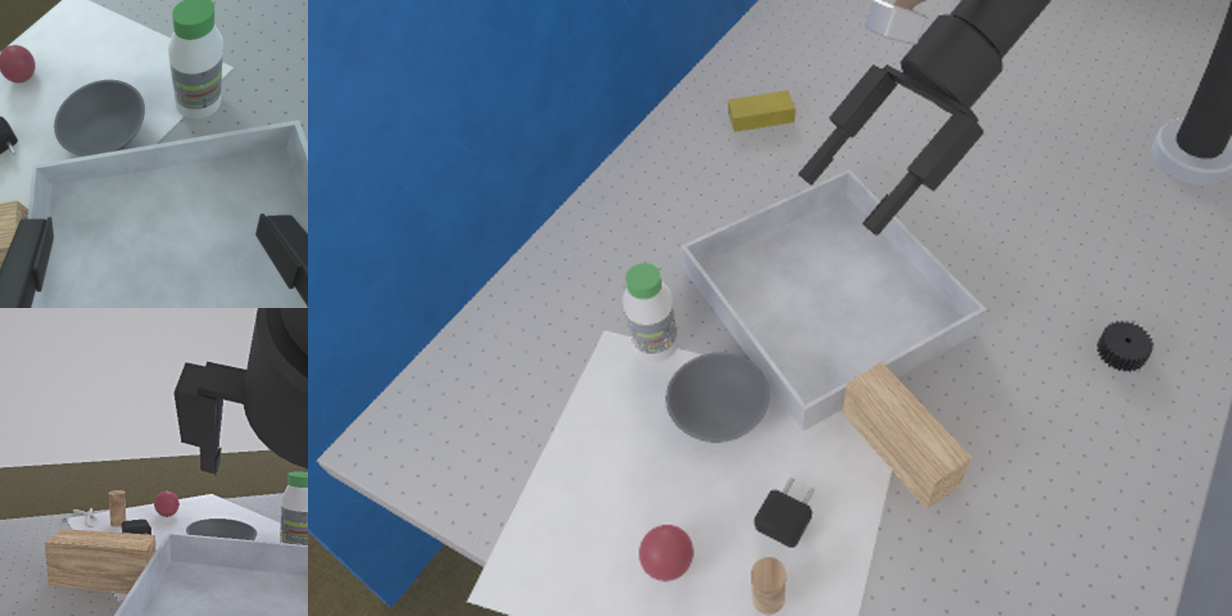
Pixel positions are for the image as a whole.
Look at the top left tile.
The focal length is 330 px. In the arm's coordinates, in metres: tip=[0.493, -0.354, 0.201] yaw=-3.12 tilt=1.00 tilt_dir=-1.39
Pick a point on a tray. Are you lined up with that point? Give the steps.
Tray: at (181, 303)
Spot straight below the gripper: (178, 281)
Gap right in the picture ≈ 0.001 m
Gap up in the picture ≈ -0.015 m
Picture right, in the arm's axes = (cos(yaw), sin(yaw)) = (cos(-3.12), sin(-3.12)) = (-1.000, -0.022)
Picture up, in the arm's axes = (-sin(yaw), cos(yaw)) = (0.022, -1.000)
Move = gap right × picture right + gap up × picture up = 0.001 × (-1.000, -0.022) + (-0.015) × (0.022, -1.000) = (-0.001, 0.015) m
New position = tip + move = (0.493, -0.354) + (-0.001, 0.015) = (0.492, -0.339) m
Length of the move = √((-0.001)² + 0.015²) = 0.015 m
Lined up (within 0.02 m)? 0.015 < 0.02, so yes
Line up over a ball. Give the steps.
Ball: at (16, 64)
Spot straight below the gripper: (178, 281)
Gap right in the picture ≈ -0.153 m
Gap up in the picture ≈ 0.243 m
Picture right, in the arm's axes = (cos(yaw), sin(yaw)) = (cos(-3.12), sin(-3.12)) = (-1.000, -0.022)
Picture up, in the arm's axes = (-sin(yaw), cos(yaw)) = (0.022, -1.000)
Move = gap right × picture right + gap up × picture up = -0.153 × (-1.000, -0.022) + 0.243 × (0.022, -1.000) = (0.158, -0.240) m
New position = tip + move = (0.493, -0.354) + (0.158, -0.240) = (0.651, -0.594) m
Length of the move = √(0.158² + (-0.240)²) = 0.287 m
Lined up before moving (within 0.02 m)? 0.287 ≥ 0.02, so no
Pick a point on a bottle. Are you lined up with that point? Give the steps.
Bottle: at (196, 58)
Spot straight below the gripper: (178, 281)
Gap right in the picture ≈ 0.035 m
Gap up in the picture ≈ 0.152 m
Picture right, in the arm's axes = (cos(yaw), sin(yaw)) = (cos(-3.12), sin(-3.12)) = (-1.000, -0.022)
Picture up, in the arm's axes = (-sin(yaw), cos(yaw)) = (0.022, -1.000)
Move = gap right × picture right + gap up × picture up = 0.035 × (-1.000, -0.022) + 0.152 × (0.022, -1.000) = (-0.032, -0.153) m
New position = tip + move = (0.493, -0.354) + (-0.032, -0.153) = (0.461, -0.507) m
Length of the move = √((-0.032)² + (-0.153)²) = 0.156 m
Lined up (within 0.02 m)? 0.156 ≥ 0.02, so no
